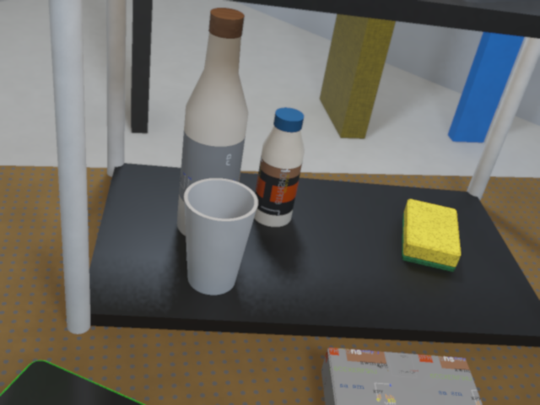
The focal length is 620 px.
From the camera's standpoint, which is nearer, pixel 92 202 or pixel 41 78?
pixel 92 202

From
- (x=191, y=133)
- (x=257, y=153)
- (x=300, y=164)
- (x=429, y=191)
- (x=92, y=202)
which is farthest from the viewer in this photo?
(x=257, y=153)

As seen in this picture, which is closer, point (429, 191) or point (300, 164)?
point (300, 164)

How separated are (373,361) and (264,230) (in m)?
0.205

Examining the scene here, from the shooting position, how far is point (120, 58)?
66.5 centimetres

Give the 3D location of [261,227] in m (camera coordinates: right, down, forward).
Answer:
(-0.010, 0.027, 0.683)

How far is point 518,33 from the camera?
42.3cm

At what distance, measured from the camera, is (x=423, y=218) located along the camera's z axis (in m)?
0.699

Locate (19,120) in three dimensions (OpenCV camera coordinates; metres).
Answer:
(-0.816, -0.268, 2.039)

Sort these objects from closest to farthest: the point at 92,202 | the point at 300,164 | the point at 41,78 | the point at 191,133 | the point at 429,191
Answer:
the point at 191,133, the point at 300,164, the point at 92,202, the point at 429,191, the point at 41,78

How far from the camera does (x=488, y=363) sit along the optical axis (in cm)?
58.7

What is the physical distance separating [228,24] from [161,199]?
0.784 ft

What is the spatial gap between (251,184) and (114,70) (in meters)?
0.205

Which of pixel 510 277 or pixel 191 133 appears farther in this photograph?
pixel 510 277

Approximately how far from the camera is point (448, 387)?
0.517 meters

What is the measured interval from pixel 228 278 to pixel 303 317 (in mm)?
79

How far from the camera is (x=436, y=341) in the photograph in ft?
1.963

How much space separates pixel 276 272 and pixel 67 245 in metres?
0.216

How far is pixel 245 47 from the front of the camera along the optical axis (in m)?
2.846

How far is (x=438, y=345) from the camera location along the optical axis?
0.596 m

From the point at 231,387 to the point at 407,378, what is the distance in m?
0.146

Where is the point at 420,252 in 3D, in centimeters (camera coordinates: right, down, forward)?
(15.9, 5.3, 66.1)

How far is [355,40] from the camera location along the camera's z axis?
2.113m
